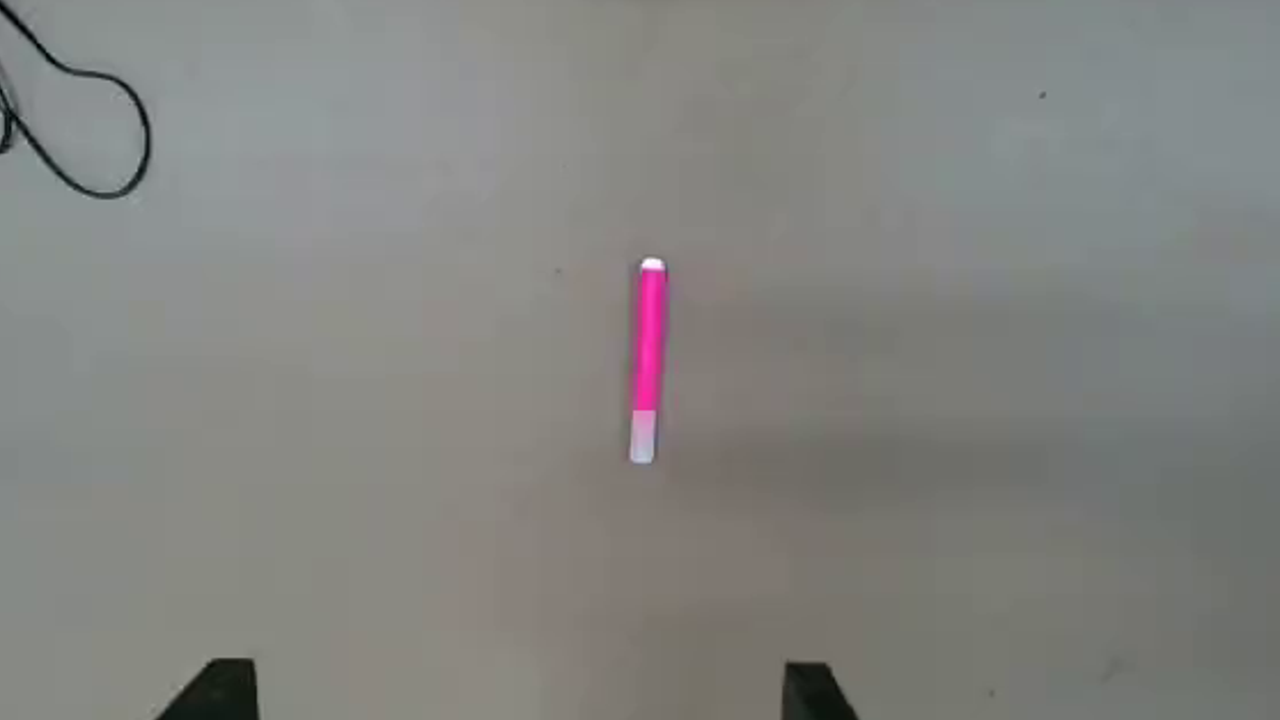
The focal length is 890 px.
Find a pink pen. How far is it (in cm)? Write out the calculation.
Position in the image: (652, 271)
Endpoints: (642, 461), (654, 260)
Size in pixels = √((654 − 642)² + (461 − 260)²) = 201 px
Physical size ≈ 13.2 cm
Distance = focal length × physical size ÷ size in pixels = 890 × 13.2 ÷ 201 = 58.4 cm
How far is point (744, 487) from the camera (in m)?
0.602
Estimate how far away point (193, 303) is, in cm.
58.4
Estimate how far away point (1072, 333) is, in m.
0.580
